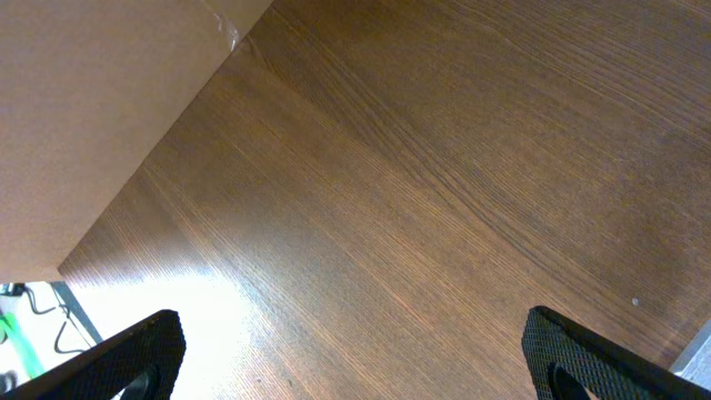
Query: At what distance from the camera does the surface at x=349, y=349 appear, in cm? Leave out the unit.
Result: 35.2
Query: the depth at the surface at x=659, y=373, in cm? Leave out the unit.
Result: 6.1
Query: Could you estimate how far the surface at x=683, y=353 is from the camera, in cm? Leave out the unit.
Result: 28.0
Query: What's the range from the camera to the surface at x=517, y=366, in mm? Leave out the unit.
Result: 310
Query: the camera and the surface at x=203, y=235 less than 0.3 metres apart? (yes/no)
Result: No
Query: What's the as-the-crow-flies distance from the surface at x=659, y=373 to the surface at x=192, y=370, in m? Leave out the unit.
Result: 0.437
